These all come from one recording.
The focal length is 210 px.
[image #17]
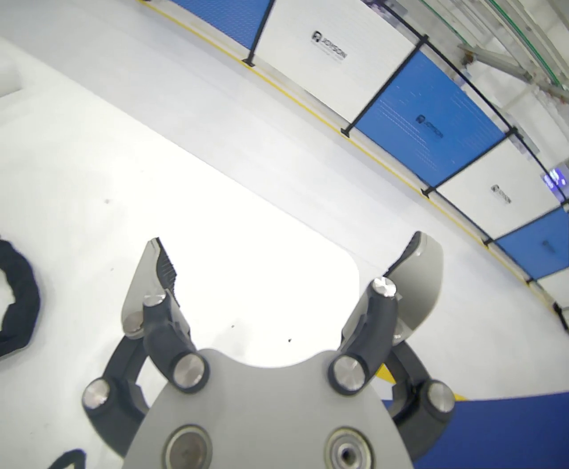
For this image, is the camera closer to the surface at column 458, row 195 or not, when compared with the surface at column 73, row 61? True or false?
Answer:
False
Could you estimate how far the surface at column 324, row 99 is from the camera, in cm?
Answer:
About 250 centimeters
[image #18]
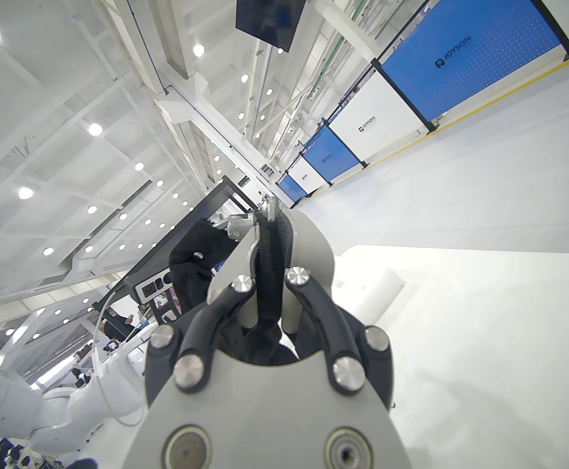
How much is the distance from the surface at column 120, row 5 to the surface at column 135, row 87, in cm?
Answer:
About 153 centimeters
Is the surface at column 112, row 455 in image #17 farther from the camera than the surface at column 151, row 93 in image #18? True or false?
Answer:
False
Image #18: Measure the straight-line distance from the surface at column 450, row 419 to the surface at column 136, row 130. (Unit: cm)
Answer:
About 545 centimeters
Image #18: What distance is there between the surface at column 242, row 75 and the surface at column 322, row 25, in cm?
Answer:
About 202 centimeters
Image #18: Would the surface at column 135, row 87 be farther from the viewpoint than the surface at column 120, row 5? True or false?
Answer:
True
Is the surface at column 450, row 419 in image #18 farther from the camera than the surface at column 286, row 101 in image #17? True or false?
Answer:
False
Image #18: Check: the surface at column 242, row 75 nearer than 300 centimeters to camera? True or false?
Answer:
False
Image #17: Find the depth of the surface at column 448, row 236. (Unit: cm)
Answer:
About 248 centimeters
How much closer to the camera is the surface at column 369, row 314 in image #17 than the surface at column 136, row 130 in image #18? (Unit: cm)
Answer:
417 centimeters
